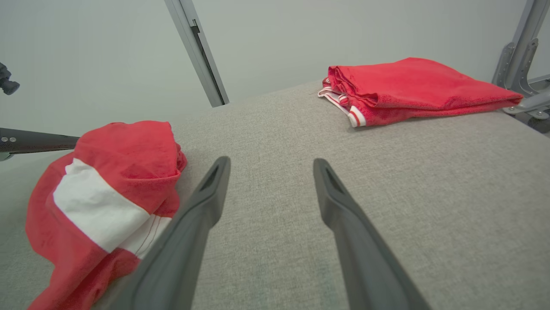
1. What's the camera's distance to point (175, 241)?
Roughly 6.3 centimeters from the viewpoint.
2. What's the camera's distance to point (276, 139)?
Roughly 27.1 centimeters from the viewpoint.
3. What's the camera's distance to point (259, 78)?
Roughly 67.5 centimeters from the viewpoint.
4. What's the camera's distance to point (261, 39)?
Roughly 60.4 centimeters from the viewpoint.
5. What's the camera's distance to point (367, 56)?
Roughly 66.4 centimeters from the viewpoint.
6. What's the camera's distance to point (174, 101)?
Roughly 68.8 centimeters from the viewpoint.
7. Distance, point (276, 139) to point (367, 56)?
I'd say 57.2 centimeters.
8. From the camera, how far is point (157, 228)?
18.3 centimeters.
